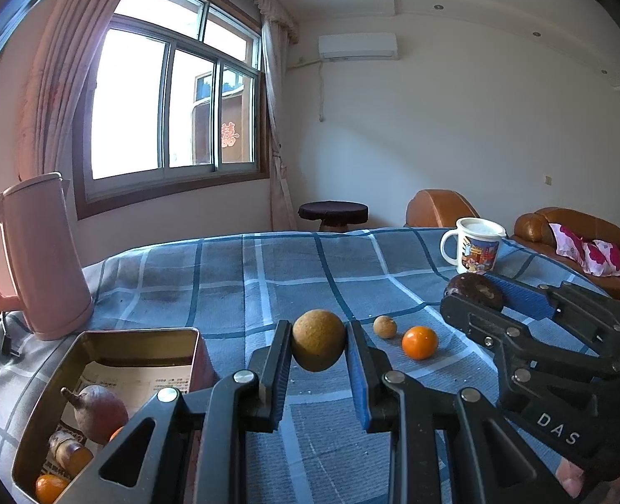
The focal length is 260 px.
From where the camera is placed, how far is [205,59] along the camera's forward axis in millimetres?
1371

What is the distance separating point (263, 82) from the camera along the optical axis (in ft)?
6.728

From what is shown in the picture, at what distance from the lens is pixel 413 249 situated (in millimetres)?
459

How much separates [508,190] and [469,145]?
62.4 cm

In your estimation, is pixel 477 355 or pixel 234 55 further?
pixel 234 55

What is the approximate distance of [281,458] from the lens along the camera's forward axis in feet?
0.430

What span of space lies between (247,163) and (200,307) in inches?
81.58

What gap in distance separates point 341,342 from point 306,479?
10.7cm

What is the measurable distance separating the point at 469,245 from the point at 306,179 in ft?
7.873

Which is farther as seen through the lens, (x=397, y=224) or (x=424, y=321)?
(x=397, y=224)

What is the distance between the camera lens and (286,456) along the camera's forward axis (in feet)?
0.435

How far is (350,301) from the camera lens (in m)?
0.345

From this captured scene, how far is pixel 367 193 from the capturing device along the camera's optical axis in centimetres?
249.7

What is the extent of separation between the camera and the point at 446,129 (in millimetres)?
2034

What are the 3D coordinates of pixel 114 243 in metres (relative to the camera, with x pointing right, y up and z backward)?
(-0.918, 0.049, -0.942)

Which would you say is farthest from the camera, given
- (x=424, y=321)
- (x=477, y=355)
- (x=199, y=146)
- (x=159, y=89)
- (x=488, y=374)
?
(x=199, y=146)

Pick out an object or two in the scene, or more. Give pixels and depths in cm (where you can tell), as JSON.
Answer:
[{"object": "dark stool", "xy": [333, 212], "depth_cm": 212.0}, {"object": "lidded picture mug", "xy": [476, 246], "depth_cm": 37.2}, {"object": "stem", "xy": [102, 412]}, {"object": "small tan fruit", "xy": [385, 327], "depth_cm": 26.1}, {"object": "orange", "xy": [419, 342], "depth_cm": 21.9}, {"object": "brown sofa", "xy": [596, 229]}]

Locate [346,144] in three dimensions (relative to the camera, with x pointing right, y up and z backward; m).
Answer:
(0.365, 1.083, -2.402)
